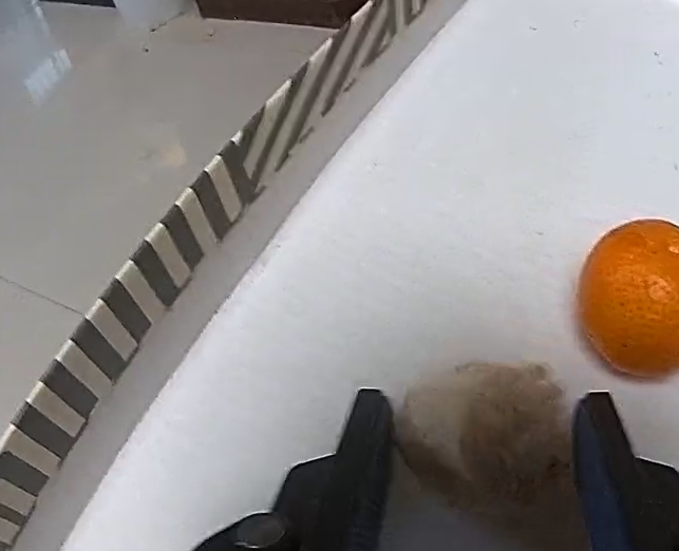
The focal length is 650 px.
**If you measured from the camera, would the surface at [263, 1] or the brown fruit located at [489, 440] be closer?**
The brown fruit located at [489, 440]

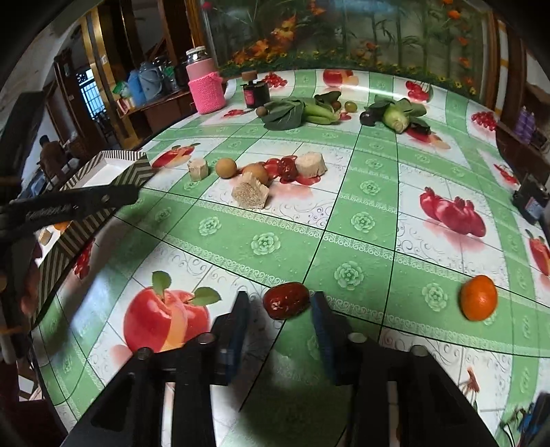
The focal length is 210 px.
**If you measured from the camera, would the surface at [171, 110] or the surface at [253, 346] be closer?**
The surface at [253, 346]

